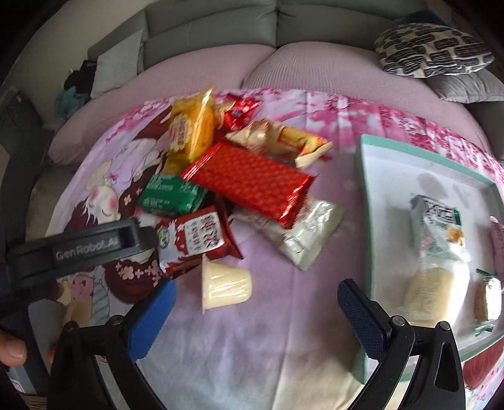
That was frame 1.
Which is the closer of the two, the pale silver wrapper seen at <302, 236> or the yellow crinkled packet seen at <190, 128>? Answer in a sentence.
The nearer to the camera, of the pale silver wrapper seen at <302, 236> and the yellow crinkled packet seen at <190, 128>, is the pale silver wrapper.
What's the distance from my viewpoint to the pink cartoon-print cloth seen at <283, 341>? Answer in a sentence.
In this image, the depth of the pink cartoon-print cloth seen at <283, 341> is roughly 13.0 cm.
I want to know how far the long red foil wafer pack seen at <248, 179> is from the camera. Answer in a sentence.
Measured from the camera, the long red foil wafer pack seen at <248, 179> is 16.6 cm away.
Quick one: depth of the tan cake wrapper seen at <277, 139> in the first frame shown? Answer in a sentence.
The tan cake wrapper seen at <277, 139> in the first frame shown appears at a camera distance of 18.3 cm.
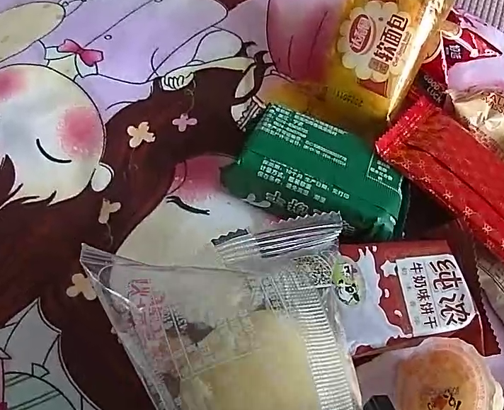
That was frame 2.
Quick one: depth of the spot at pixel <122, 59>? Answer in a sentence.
Along the camera's viewing axis, the spot at pixel <122, 59> is 21.4 cm out.
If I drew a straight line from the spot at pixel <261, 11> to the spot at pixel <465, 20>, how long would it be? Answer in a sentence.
As the crow flies, the spot at pixel <261, 11> to the spot at pixel <465, 20> is 19.5 cm.
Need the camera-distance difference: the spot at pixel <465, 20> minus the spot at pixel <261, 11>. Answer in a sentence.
How much farther the spot at pixel <465, 20> is than the spot at pixel <261, 11> from the camera: 7.1 cm.
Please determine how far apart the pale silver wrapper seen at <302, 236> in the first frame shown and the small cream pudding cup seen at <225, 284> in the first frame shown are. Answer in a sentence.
From the pale silver wrapper seen at <302, 236> in the first frame shown to the small cream pudding cup seen at <225, 284> in the first frame shown it is 7.2 cm.
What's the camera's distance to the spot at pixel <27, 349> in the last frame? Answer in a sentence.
The spot at pixel <27, 349> in the last frame lies at roughly 14.3 cm from the camera.
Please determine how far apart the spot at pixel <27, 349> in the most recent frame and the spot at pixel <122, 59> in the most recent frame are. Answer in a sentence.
Between the spot at pixel <27, 349> in the most recent frame and the spot at pixel <122, 59> in the most recent frame, the distance is 14.9 cm.
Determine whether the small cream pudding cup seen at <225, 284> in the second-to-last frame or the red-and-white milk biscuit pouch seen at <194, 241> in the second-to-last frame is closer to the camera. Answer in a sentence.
Between the small cream pudding cup seen at <225, 284> in the second-to-last frame and the red-and-white milk biscuit pouch seen at <194, 241> in the second-to-last frame, the lens is nearest to the small cream pudding cup.
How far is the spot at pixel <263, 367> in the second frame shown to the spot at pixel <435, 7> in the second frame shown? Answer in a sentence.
The spot at pixel <263, 367> in the second frame shown and the spot at pixel <435, 7> in the second frame shown sit about 19.2 cm from each other.
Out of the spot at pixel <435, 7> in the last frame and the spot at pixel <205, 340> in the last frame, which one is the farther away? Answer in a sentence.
When the spot at pixel <435, 7> in the last frame and the spot at pixel <205, 340> in the last frame are compared by camera distance, the farther is the spot at pixel <435, 7> in the last frame.
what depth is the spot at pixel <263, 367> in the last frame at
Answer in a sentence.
From the lens, the spot at pixel <263, 367> in the last frame is about 9.2 cm away.
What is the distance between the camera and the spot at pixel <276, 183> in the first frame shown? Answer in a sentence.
Judging by eye, the spot at pixel <276, 183> in the first frame shown is 16.0 cm from the camera.
